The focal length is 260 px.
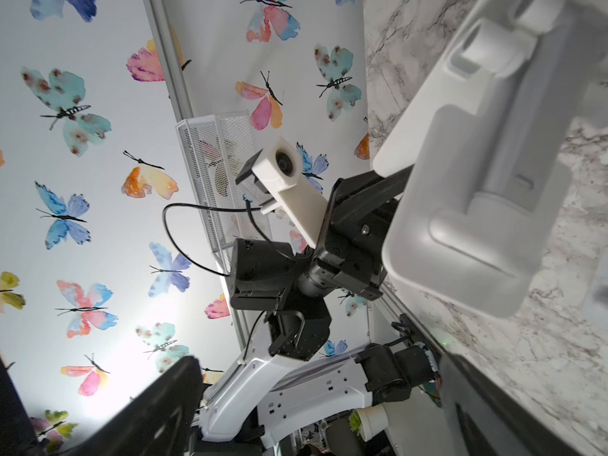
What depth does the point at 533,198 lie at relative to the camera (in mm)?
86

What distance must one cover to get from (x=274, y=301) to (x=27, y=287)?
68.2 centimetres

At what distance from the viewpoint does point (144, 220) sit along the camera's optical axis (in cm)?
61.4

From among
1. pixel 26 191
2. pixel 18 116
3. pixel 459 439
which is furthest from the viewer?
pixel 26 191

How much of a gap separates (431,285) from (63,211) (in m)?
0.739

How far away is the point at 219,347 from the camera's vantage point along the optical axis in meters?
0.769

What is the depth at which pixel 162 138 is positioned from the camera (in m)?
0.565

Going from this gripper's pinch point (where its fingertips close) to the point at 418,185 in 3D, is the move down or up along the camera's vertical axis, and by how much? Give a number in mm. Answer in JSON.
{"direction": "up", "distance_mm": 65}

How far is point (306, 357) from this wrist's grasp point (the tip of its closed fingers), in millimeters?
219

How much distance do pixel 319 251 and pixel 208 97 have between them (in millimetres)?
507

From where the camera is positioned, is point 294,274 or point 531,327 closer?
point 294,274

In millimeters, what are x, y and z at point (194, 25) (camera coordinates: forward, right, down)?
(508, -213, -370)

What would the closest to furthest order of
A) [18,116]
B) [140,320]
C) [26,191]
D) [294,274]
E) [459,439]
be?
[459,439] → [294,274] → [18,116] → [26,191] → [140,320]

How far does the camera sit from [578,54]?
0.273 feet

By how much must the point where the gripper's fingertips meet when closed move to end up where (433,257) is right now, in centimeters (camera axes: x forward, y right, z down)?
(0.1, 4.5, -4.0)

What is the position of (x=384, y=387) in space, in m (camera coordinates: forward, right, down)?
(0.437, 0.141, 0.256)

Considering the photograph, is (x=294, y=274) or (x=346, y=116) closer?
(x=294, y=274)

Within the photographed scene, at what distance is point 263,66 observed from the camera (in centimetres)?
55.9

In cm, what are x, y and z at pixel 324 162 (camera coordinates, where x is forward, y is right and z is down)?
(65.9, 5.5, -15.8)

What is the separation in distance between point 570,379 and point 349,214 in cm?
30.2

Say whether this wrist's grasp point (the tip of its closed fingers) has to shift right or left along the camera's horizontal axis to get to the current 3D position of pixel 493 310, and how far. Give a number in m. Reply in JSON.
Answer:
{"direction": "right", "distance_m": 0.071}

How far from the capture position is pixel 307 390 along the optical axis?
433 mm

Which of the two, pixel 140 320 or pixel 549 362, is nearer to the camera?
pixel 549 362

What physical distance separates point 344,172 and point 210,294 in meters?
0.477

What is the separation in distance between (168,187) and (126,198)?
91 mm

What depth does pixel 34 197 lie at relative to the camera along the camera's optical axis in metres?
0.549

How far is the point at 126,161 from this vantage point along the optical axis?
1.861 feet
